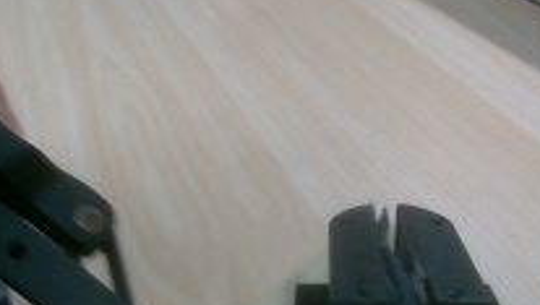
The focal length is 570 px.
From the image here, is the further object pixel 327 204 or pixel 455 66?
pixel 455 66

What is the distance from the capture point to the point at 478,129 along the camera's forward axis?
0.680ft

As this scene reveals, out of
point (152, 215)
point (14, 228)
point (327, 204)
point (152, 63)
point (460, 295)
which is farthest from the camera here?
point (152, 63)

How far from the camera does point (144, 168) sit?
24.3cm

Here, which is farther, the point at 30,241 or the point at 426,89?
the point at 426,89

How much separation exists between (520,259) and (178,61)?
19.6 cm

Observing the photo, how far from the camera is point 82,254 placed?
117 millimetres

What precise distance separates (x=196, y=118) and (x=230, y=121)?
1.7cm

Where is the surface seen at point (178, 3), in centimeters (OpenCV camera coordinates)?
(-5.1, -8.4, 34.1)

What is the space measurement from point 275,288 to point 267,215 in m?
0.03

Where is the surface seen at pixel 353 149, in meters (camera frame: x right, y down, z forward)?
(0.032, -0.001, 0.217)

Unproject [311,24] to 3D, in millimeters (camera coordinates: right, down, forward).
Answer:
(21, -63, 290)

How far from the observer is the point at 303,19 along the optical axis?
0.29 meters

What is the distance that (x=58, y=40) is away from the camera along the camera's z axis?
13.65 inches

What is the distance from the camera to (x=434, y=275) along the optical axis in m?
0.07

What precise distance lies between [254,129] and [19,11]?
0.23 metres

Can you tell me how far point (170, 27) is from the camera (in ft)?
1.07

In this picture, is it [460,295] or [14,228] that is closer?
[460,295]

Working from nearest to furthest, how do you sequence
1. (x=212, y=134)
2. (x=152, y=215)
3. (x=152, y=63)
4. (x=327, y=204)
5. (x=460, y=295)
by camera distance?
(x=460, y=295) → (x=327, y=204) → (x=152, y=215) → (x=212, y=134) → (x=152, y=63)

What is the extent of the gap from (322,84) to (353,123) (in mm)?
31

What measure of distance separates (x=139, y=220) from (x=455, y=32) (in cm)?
15.8

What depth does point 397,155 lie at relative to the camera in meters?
0.21

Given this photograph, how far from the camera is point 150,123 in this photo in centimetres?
26.6
